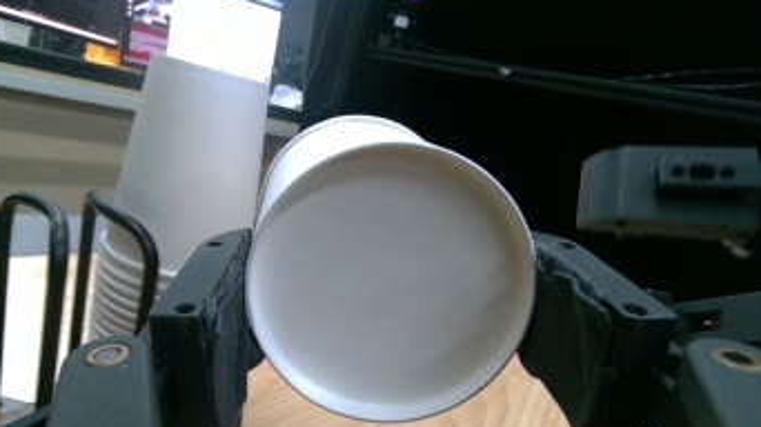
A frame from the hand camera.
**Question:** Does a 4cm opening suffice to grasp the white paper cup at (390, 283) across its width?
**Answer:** No.

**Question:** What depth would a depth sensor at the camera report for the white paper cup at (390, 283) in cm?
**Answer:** Depth: 9.7cm.

